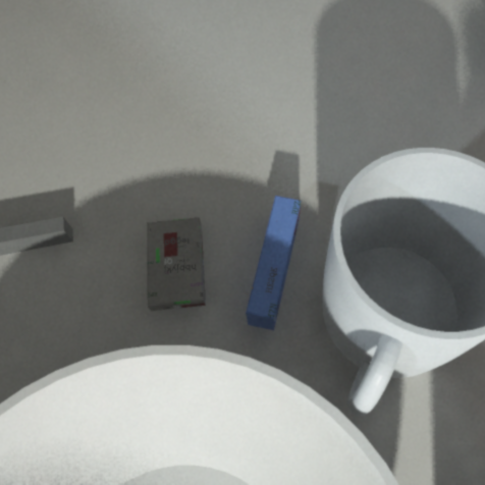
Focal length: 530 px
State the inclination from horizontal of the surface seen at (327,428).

72 degrees

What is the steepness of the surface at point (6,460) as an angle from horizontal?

62 degrees

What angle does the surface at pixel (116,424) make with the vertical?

38 degrees

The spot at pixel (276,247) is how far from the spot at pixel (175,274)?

6.3cm

